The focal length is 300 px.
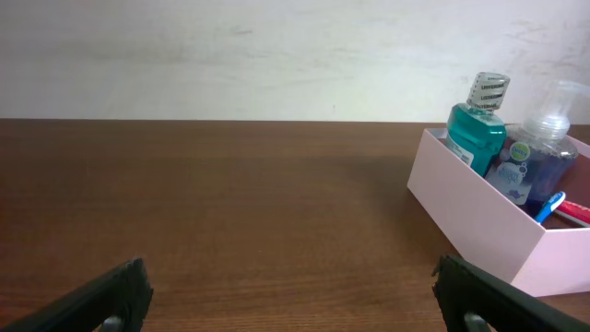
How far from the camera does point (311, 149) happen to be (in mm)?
518

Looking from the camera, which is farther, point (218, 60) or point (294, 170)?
point (218, 60)

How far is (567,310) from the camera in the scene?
275 mm

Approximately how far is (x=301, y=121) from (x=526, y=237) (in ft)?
1.477

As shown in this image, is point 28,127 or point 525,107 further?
point 525,107

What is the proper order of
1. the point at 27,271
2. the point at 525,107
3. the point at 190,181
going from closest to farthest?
1. the point at 27,271
2. the point at 190,181
3. the point at 525,107

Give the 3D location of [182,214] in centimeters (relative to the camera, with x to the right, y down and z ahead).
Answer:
(-13.9, 5.8, 36.3)

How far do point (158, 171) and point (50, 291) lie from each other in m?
0.202

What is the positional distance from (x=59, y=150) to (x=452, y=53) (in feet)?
2.374

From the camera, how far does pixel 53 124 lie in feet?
1.853

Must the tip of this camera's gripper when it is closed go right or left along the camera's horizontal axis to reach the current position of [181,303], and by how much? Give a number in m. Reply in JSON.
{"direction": "left", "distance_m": 0.101}

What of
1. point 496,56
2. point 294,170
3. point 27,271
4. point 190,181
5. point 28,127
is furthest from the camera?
point 496,56

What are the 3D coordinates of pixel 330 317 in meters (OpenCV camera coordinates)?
(0.030, 0.131, 0.259)

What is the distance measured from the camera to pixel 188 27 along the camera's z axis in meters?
0.524

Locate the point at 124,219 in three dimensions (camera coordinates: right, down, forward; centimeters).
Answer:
(-20.2, 6.2, 35.1)

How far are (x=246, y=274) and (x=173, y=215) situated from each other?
129 mm

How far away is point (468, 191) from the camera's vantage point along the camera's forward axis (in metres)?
0.311

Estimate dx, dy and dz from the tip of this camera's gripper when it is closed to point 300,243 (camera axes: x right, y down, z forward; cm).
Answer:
(0.5, 5.2, 23.5)

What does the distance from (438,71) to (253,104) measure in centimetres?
37.8

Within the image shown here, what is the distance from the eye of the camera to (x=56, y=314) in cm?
6.1

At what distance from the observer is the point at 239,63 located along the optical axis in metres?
0.563

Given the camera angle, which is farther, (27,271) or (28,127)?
(28,127)

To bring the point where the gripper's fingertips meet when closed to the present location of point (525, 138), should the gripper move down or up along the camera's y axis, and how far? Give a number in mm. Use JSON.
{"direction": "up", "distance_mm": 67}

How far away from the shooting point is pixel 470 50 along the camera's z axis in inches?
22.95

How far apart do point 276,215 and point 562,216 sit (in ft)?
1.188

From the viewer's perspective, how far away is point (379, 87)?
0.609 meters

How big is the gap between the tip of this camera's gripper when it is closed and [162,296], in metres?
0.226
